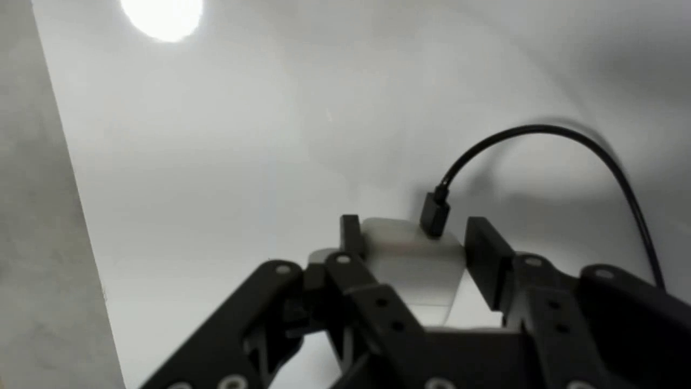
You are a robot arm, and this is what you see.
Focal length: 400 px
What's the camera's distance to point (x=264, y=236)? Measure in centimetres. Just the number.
24.3
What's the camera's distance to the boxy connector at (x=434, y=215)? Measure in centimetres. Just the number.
17.6
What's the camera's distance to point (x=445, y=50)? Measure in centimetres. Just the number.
19.6
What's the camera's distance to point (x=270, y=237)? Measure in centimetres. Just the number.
24.3
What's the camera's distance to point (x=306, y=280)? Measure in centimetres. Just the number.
12.1
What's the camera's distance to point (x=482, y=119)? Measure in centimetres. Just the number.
20.6
